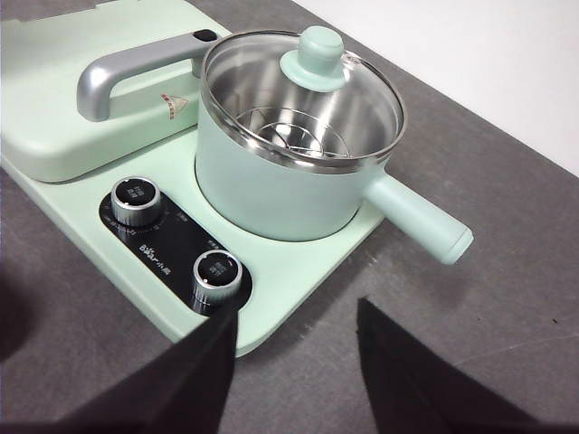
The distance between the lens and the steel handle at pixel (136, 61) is 306 mm.
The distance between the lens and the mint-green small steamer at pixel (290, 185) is 276 mm.
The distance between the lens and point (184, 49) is 334 mm.
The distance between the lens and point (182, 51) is 333 mm.
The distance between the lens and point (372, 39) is 694 mm.
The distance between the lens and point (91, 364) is 285 mm.
